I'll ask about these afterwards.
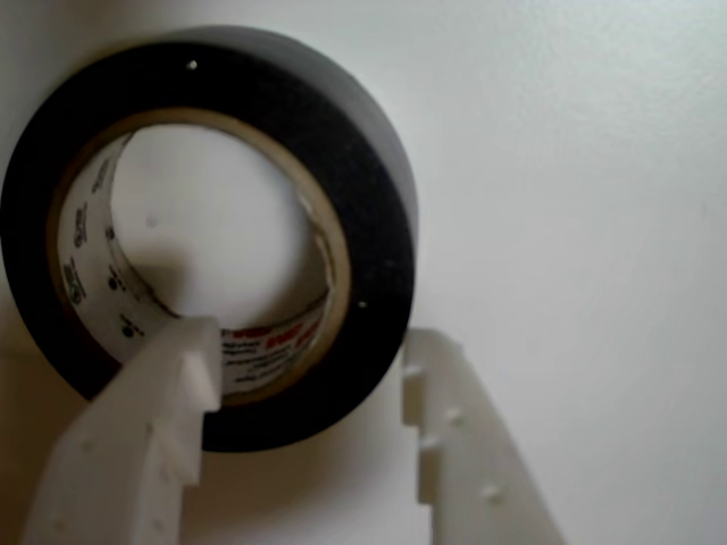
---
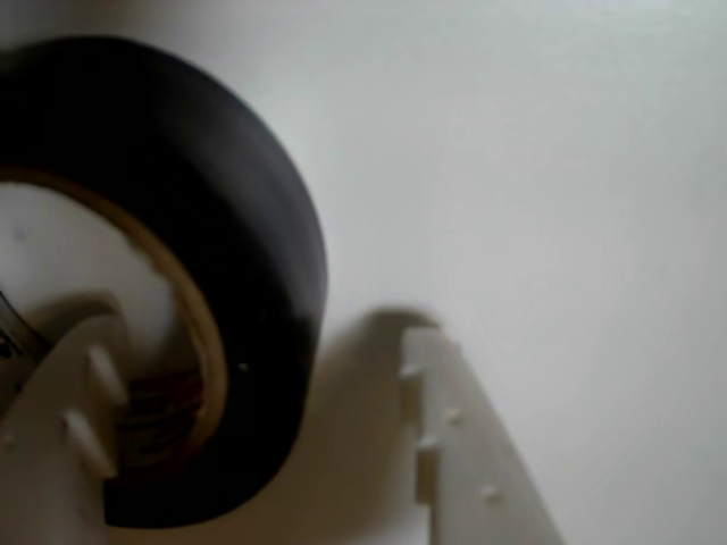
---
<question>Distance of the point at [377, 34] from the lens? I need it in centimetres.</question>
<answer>8.1</answer>
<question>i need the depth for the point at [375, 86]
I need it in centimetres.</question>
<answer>8.5</answer>
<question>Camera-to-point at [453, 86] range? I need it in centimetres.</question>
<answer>8.5</answer>
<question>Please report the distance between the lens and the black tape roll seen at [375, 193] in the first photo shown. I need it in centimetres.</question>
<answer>8.5</answer>
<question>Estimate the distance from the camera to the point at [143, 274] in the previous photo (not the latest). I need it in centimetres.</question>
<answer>12.3</answer>
